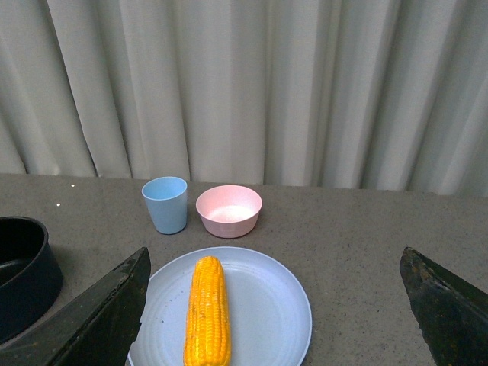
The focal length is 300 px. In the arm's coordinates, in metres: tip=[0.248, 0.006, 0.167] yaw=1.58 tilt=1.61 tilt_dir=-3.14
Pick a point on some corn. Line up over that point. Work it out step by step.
Corn: at (207, 339)
Where the gripper would land: below the picture
Offset right in the picture ≈ -0.053 m
Offset up in the picture ≈ 0.127 m
Picture right, in the arm's axes = (cos(yaw), sin(yaw)) = (cos(1.58), sin(1.58)) = (-0.009, 1.000)
Picture up, in the arm's axes = (-sin(yaw), cos(yaw)) = (-1.000, -0.009)
Move = offset right * picture right + offset up * picture up = -0.053 * (-0.009, 1.000) + 0.127 * (-1.000, -0.009) = (-0.127, -0.054) m
New position = tip + move = (0.248, 0.006) + (-0.127, -0.054) = (0.121, -0.048) m
Length of the move = sqrt((-0.127)^2 + (-0.054)^2) = 0.138 m
Lined up already (within 0.02 m)? 0.138 >= 0.02, so no
